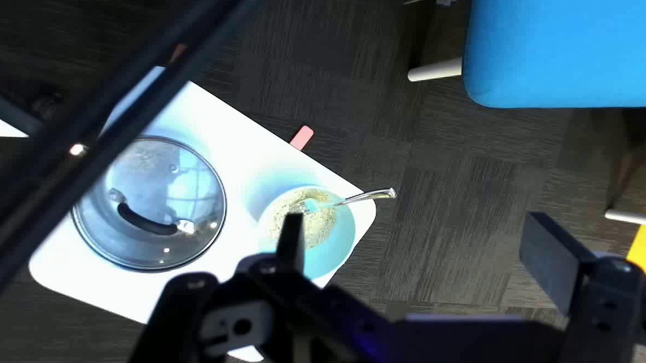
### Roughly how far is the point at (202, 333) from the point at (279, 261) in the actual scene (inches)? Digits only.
1.3

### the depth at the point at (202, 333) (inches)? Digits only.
3.7

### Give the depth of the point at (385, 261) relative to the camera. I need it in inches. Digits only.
60.4

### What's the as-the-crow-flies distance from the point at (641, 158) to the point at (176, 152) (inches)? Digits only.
77.0

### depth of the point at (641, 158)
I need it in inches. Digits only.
67.1

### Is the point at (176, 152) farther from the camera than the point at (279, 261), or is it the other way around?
point at (176, 152)

